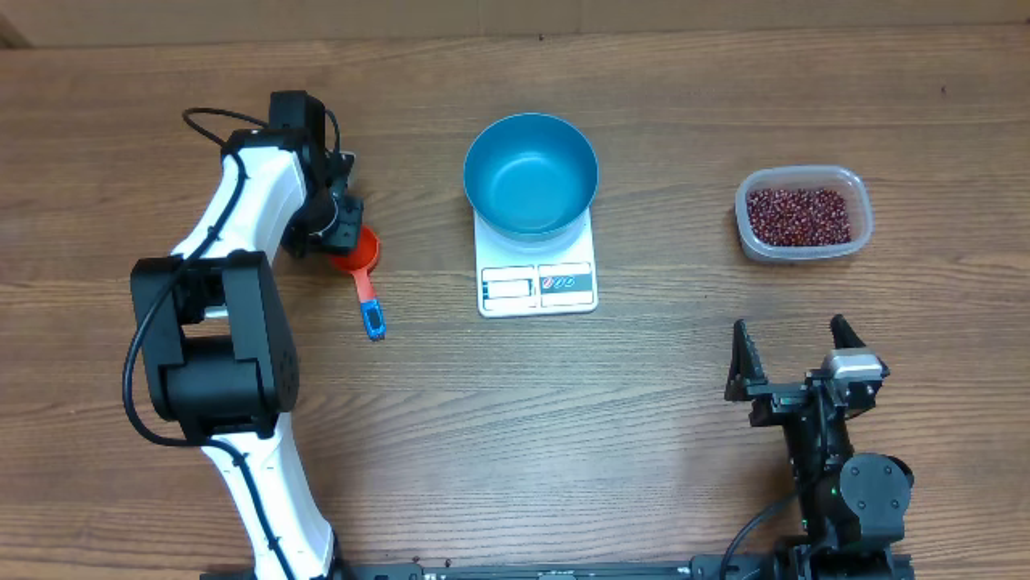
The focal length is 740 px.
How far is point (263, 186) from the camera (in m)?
0.617
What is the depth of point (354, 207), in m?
0.873
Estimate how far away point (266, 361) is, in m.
0.523
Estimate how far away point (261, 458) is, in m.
0.571
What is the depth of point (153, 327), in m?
0.517
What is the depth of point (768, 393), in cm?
68.8
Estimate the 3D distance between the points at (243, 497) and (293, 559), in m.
0.089
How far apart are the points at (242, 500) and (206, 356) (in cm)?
14.1
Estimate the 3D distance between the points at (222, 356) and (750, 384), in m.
0.464
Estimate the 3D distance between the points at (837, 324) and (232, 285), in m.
0.576
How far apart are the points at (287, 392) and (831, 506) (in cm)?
45.4
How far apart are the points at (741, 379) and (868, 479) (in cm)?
14.3
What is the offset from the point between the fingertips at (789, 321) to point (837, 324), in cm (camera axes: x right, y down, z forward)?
4.7, 0.3, -0.5
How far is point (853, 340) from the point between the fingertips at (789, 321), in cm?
6.3
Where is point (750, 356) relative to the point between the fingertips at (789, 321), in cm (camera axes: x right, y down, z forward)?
-5.2, 3.3, -3.8
